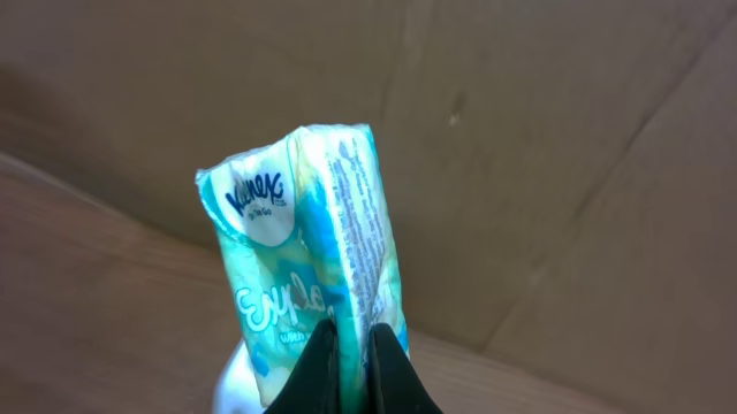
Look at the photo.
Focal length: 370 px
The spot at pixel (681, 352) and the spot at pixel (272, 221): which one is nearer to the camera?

the spot at pixel (272, 221)

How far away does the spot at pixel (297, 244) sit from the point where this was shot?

approximately 87 mm

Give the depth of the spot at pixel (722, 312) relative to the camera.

approximately 255 mm

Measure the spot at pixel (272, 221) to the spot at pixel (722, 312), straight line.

approximately 324 mm

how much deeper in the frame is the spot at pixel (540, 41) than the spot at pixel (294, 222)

approximately 108 mm

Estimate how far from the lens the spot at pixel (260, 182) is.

approximately 85 mm

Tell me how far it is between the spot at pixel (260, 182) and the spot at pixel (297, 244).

approximately 17 mm

